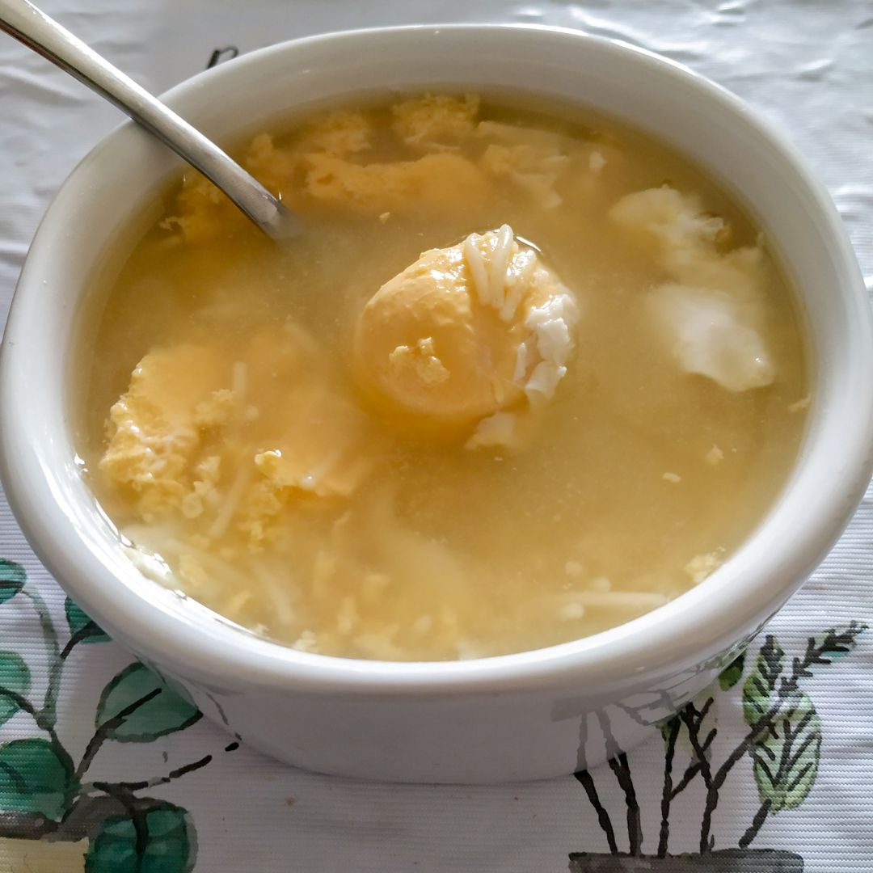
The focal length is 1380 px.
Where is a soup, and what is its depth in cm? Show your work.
Position in the image: (446, 382)
Opposite edges: (85, 424), (803, 346)
Size in pixels = √((803 - 85)² + (424 - 346)²) = 722 px
True size ≈ 12.0 cm
Distance = focal length × true size / size in pixels = 1380 × 12.0 / 722 = 22.9 cm
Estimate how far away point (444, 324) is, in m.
0.23
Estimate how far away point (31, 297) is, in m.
0.22
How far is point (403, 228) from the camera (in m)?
0.25
